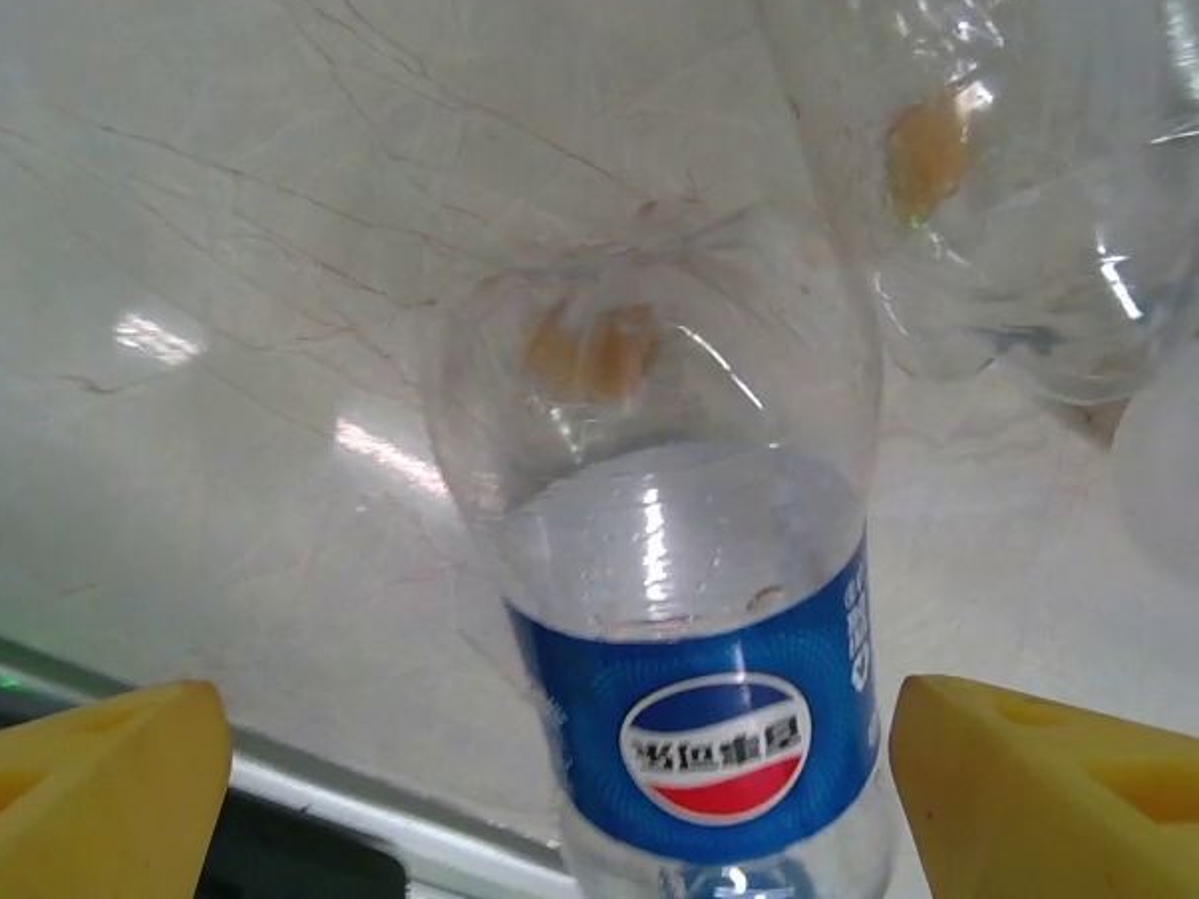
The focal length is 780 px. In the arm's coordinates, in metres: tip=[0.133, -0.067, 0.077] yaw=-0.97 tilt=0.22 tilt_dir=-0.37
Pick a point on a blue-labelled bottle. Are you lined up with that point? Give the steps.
Blue-labelled bottle: at (712, 742)
Where the gripper would land: (540, 658)
Error right in the picture ~ 0.022 m
Error up in the picture ~ -0.010 m
Picture right, in the arm's axes = (cos(yaw), sin(yaw)) = (cos(-0.97), sin(-0.97)) = (0.565, -0.825)
Picture up, in the arm's axes = (-sin(yaw), cos(yaw)) = (0.825, 0.565)
Move = error right * picture right + error up * picture up = 0.022 * (0.565, -0.825) + (-0.010) * (0.825, 0.565) = (0.004, -0.024) m
Goal = tip + move = (0.133, -0.067) + (0.004, -0.024) = (0.137, -0.091) m
Length of the move = sqrt(0.004**2 + (-0.024)**2) = 0.024 m
Lined up (within 0.02 m)? 0.024 >= 0.02, so no
